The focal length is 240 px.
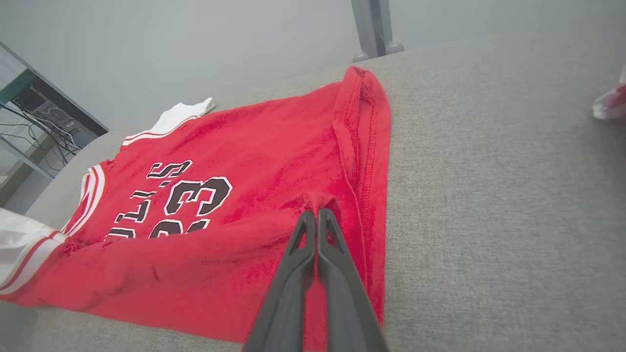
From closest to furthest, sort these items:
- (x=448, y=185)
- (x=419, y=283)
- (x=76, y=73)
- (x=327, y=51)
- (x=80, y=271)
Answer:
(x=419, y=283), (x=448, y=185), (x=80, y=271), (x=327, y=51), (x=76, y=73)

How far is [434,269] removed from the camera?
135mm

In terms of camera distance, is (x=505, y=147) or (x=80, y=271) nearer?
(x=505, y=147)

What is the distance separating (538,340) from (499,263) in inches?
1.47

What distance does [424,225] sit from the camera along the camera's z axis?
0.150 m

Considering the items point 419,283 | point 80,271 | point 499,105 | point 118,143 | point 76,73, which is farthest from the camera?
point 76,73

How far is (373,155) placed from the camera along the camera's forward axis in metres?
0.191

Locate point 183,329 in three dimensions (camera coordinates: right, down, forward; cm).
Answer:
(-9.2, 9.6, 17.0)

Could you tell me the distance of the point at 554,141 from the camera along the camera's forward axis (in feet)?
0.500

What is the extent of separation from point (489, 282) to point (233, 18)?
26.21 inches

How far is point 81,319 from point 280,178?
23.1 cm

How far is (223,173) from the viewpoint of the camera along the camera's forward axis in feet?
0.790

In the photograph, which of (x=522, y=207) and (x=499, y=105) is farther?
(x=499, y=105)

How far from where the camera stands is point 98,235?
0.265 m

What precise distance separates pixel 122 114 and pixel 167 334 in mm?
965

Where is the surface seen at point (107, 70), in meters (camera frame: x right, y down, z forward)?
(-0.612, -0.376, 0.697)

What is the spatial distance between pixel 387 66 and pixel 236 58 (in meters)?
0.482

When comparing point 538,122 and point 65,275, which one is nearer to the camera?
point 538,122

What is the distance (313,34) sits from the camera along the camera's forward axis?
542 millimetres

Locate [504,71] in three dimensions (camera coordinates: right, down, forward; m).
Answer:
(0.172, -0.112, 0.208)

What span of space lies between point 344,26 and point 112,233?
56.4 centimetres

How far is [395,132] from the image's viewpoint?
20.4 centimetres

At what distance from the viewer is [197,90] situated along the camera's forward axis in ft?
2.349
